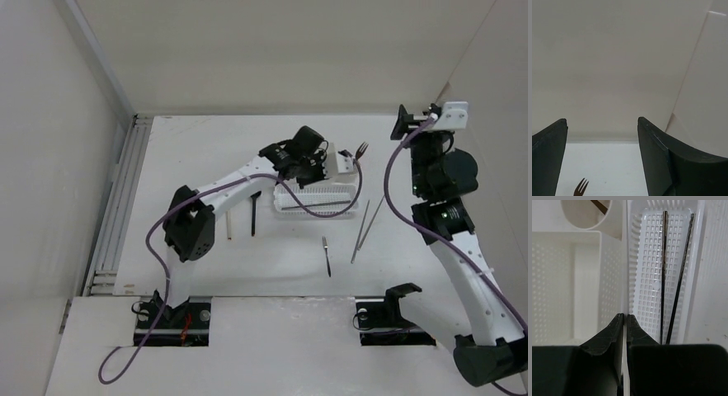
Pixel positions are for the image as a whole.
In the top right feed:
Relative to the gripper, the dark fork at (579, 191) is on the left.
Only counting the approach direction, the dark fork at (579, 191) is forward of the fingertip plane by 27 mm.
